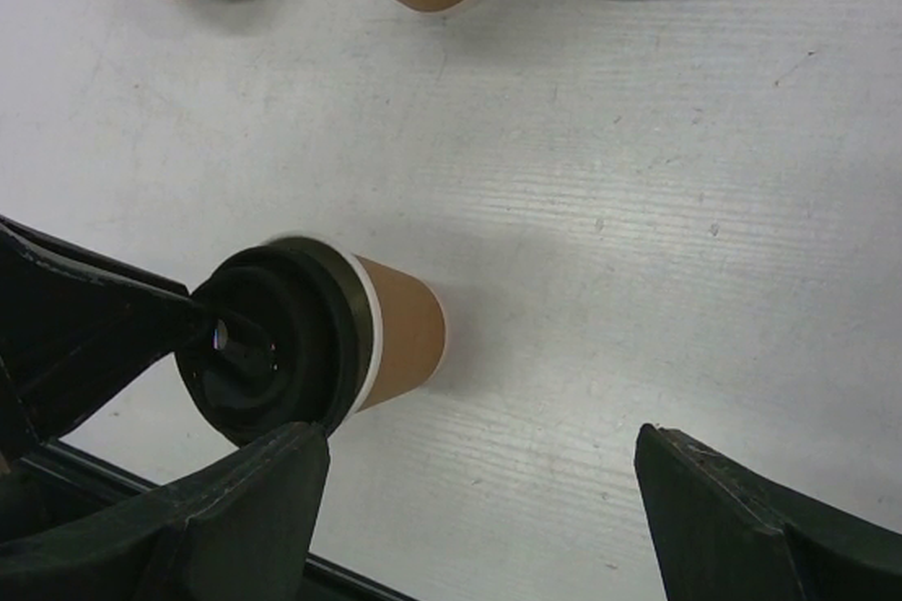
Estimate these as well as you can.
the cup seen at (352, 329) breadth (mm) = 76
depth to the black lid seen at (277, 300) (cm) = 24.8
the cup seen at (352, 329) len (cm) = 11.3
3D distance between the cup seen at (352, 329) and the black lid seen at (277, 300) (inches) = 1.2
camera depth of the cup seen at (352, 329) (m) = 0.251
